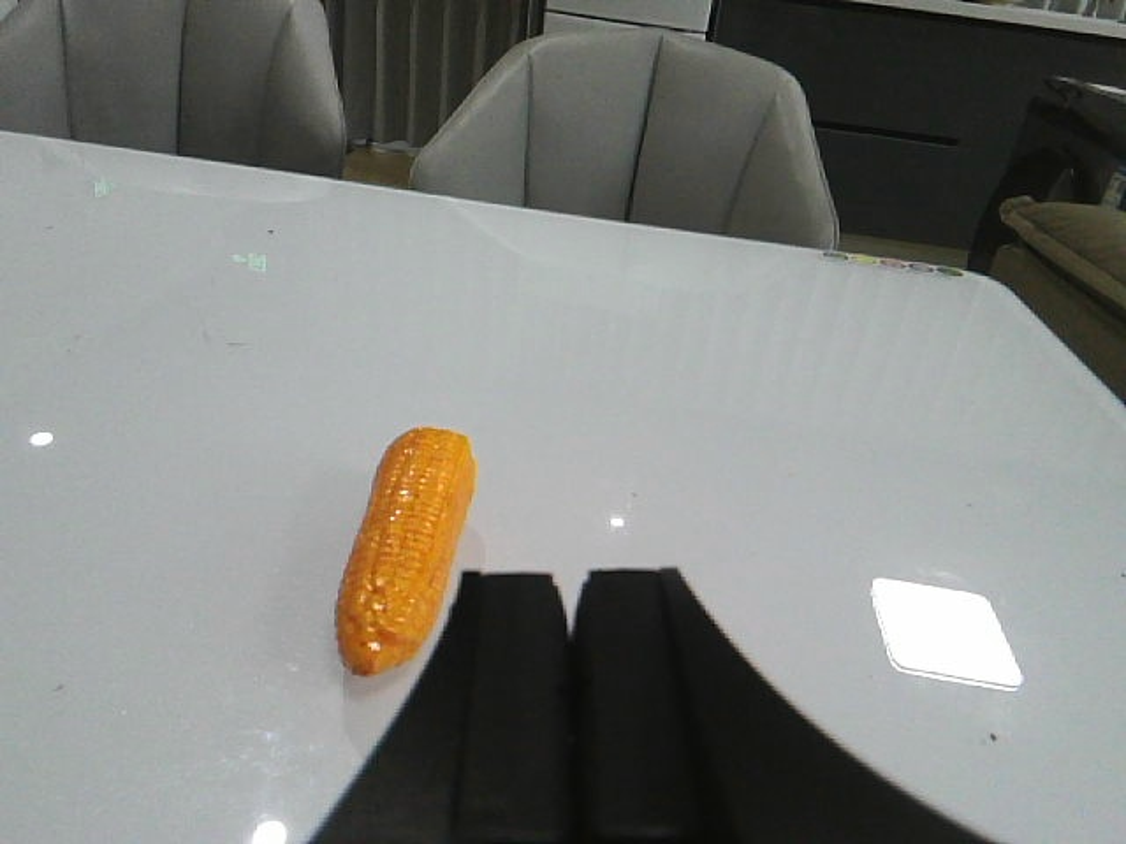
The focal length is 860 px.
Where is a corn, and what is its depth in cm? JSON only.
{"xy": [393, 588], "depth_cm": 32.0}
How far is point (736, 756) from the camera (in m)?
0.075
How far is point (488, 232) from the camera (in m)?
0.808
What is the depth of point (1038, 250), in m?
1.524
